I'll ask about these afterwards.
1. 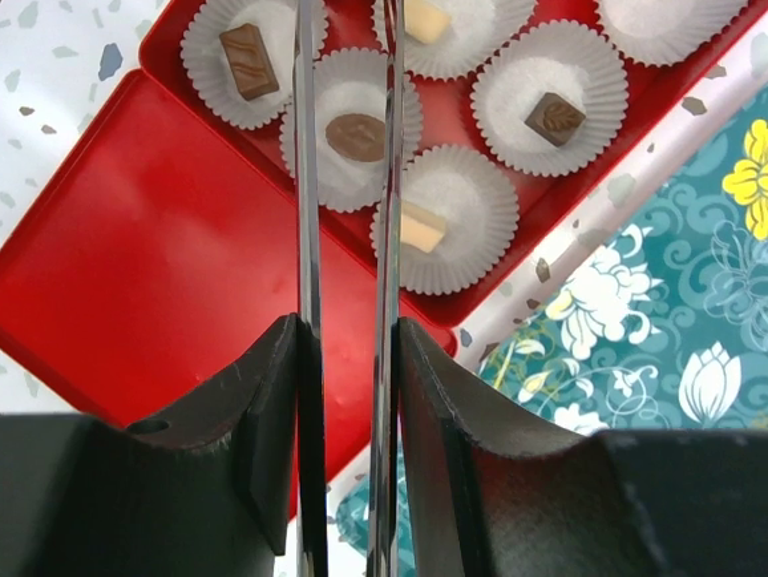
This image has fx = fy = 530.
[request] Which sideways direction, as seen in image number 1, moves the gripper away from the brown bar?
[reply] right
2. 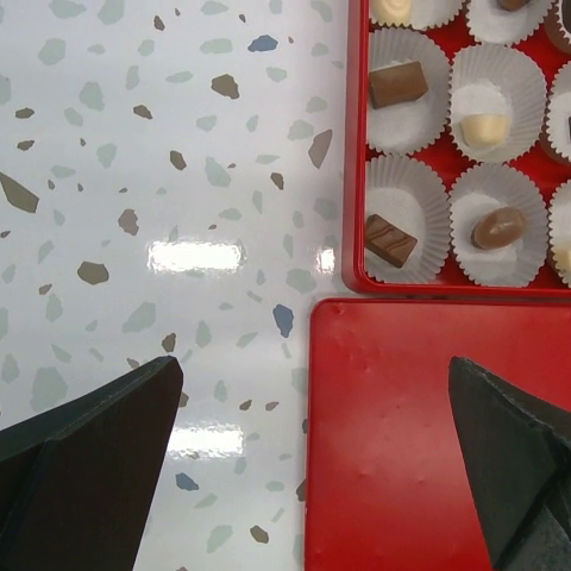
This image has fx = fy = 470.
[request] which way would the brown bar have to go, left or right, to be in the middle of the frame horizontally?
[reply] left
